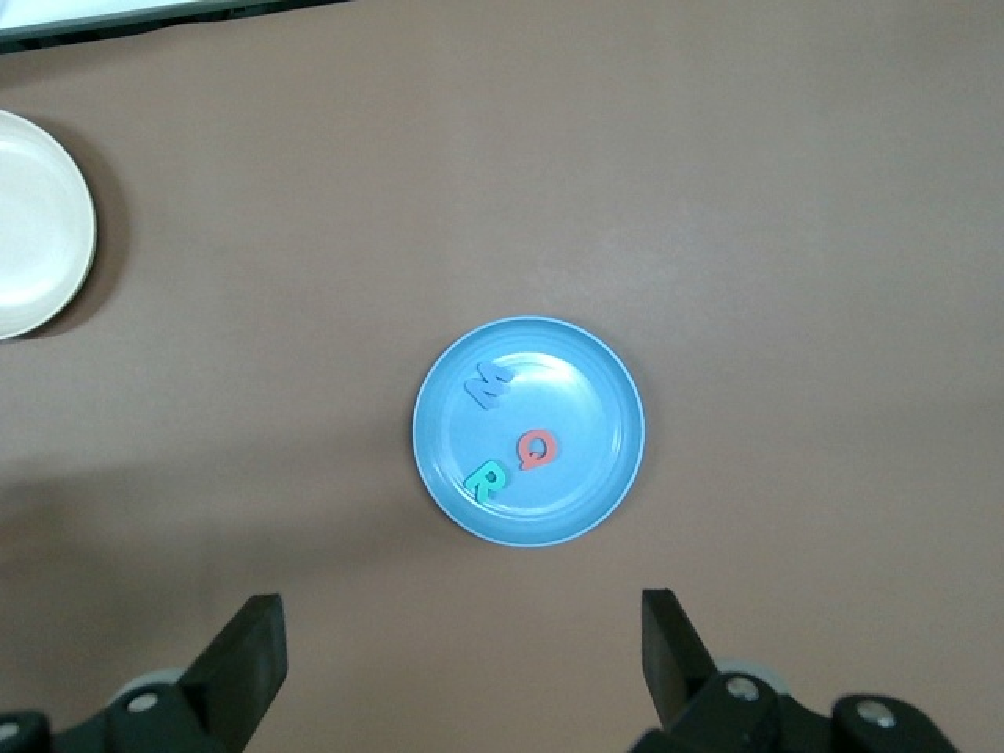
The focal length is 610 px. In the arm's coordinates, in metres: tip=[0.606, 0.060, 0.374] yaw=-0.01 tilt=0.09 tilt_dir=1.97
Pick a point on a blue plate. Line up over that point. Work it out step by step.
Blue plate: pixel (527, 427)
Where the gripper would land: (504, 431)
Error right in the image ≈ 0.021 m
Error up in the image ≈ 0.003 m
Image right, in the arm's axes = (cos(yaw), sin(yaw)) = (cos(-0.01), sin(-0.01)) = (1.000, -0.010)
Image up, in the arm's axes = (-sin(yaw), cos(yaw)) = (0.010, 1.000)
Move = error right × image right + error up × image up = 0.021 × (1.000, -0.010) + 0.003 × (0.010, 1.000) = (0.021, 0.003) m
Target = tip + move = (0.606, 0.060) + (0.021, 0.003) = (0.627, 0.063) m
Distance to move = √(0.021² + 0.003²) = 0.021 m
Already lined up (within 0.02 m)? 0.021 ≥ 0.02, so no
